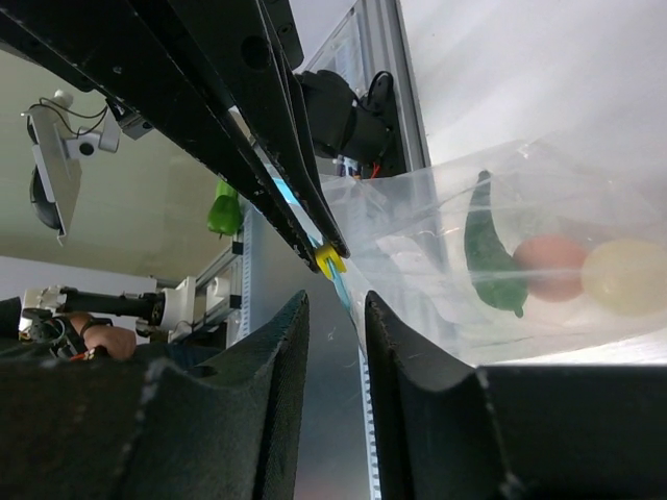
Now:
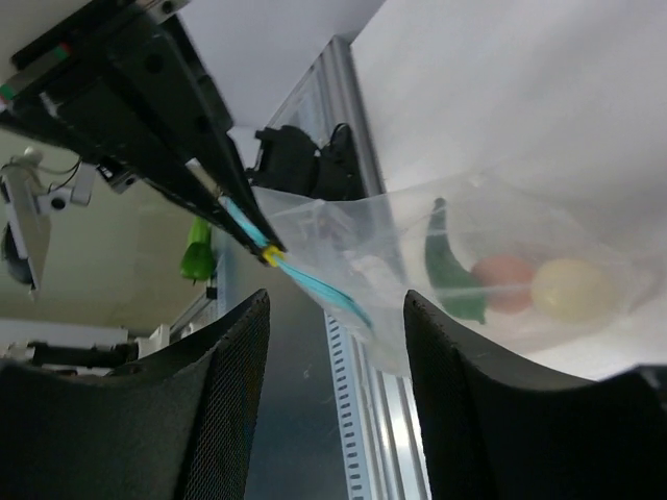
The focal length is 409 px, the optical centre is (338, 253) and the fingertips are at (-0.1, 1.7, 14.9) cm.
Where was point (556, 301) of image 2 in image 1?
[611, 290]
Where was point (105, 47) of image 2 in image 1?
out of view
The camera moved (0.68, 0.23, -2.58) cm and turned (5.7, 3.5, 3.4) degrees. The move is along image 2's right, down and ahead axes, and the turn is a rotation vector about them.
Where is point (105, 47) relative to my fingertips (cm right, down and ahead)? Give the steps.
Match in image 1: out of view, so can't triangulate
Estimated depth ≈ 15.9 cm
Right of the camera ≈ -9.2 cm
Down from the camera ≈ -8.1 cm
From the fingertips = (right, down, depth) - fingertips = (-9.2, -8.1, 15.9) - (-0.1, 1.7, 14.9) = (-9.1, -9.8, 1.0) cm
Between the fingers? no
